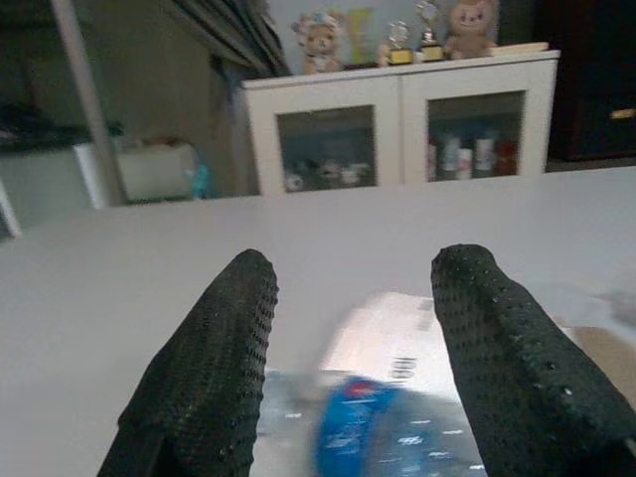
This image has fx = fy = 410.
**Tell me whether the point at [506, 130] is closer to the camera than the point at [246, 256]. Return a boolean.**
False

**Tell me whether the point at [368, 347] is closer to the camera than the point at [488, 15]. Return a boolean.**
True

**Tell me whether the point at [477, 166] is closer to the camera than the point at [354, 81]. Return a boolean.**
False

